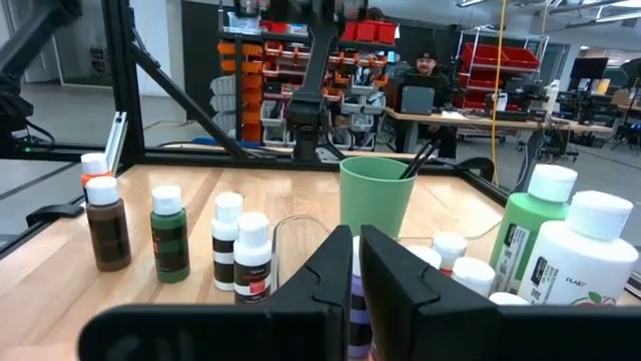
Question: How far from the camera would you say the black-banded paint bottle seen at column 252, row 246 is? In inches, please. Number only.
Answer: 10.9

Question: How far from the camera would you say the green paint bottle seen at column 167, row 214 is? In inches, please. Number only.
Answer: 12.6

